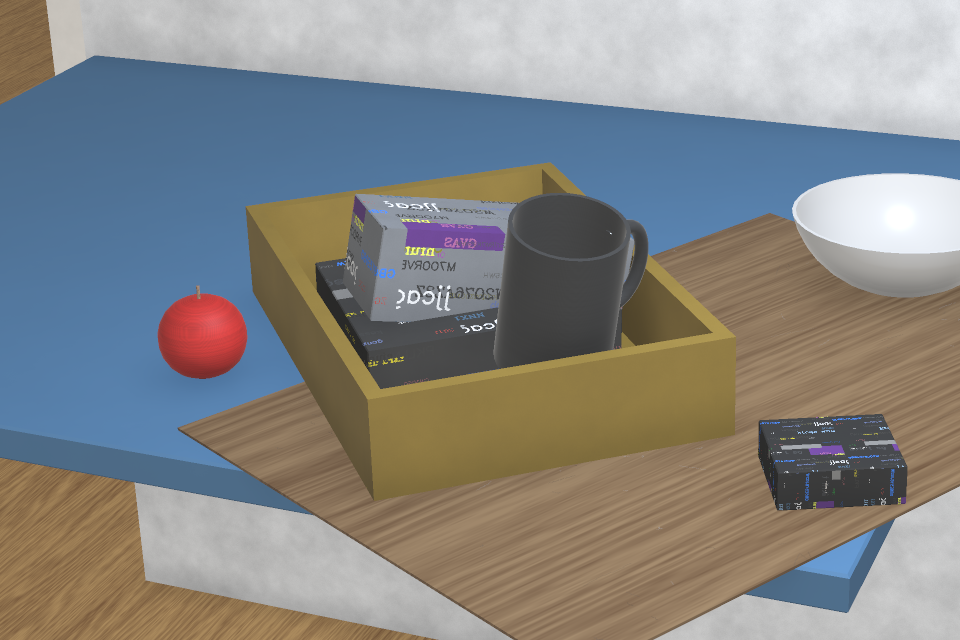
**Question:** open gripper how much for the box @ x=831, y=462? No need to be exact.
**Answer:** 0.1 m

**Question:** ok so the mug @ x=561, y=289 and the bowl @ x=885, y=226, which one is further away from the camera in this shot
a. the mug
b. the bowl
**Answer:** b

**Question:** distance camera the box @ x=831, y=462
a. 1.4 m
b. 0.2 m
c. 0.7 m
d. 0.4 m
**Answer:** a

